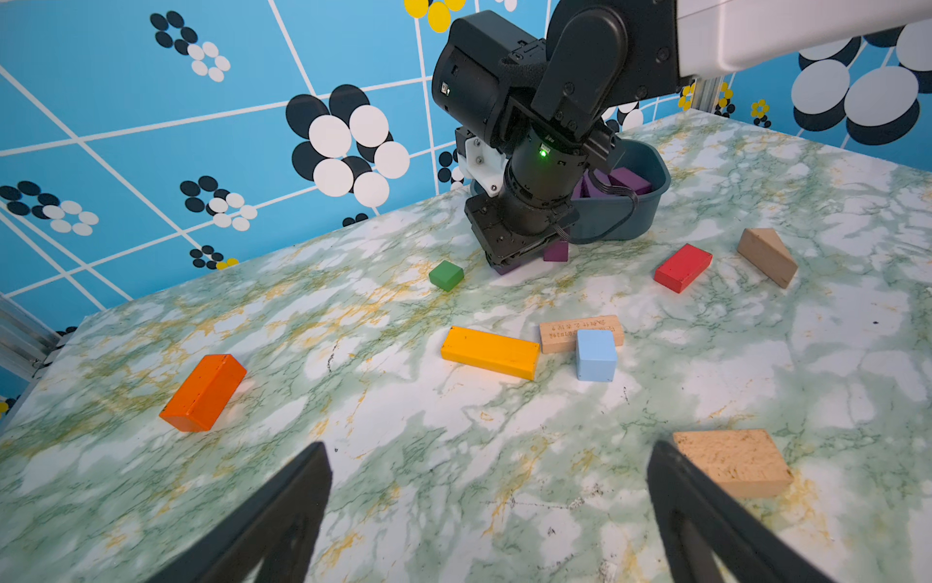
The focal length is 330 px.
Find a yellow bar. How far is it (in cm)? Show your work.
Position in the image: (487, 351)
Endpoints: (445, 341), (537, 362)
Span in the image = √((537 − 445)² + (362 − 341)²) = 94 px
Actual span ≈ 9.0 cm
Distance from the camera = focal length × actual span ÷ span in the image = 330 × 9.0 ÷ 94 = 31.6 cm
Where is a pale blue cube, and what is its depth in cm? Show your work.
Position in the image: (597, 357)
Endpoints: (576, 355), (617, 355)
Span in the image = 617 − 576 = 41 px
Actual span ≈ 3.3 cm
Distance from the camera = focal length × actual span ÷ span in the image = 330 × 3.3 ÷ 41 = 26.6 cm
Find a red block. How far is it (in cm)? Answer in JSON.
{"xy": [690, 260], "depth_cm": 35.7}
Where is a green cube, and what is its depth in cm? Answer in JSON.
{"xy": [444, 274], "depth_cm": 39.3}
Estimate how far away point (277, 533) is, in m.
0.076
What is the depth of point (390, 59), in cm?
45.2
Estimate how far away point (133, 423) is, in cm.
31.5
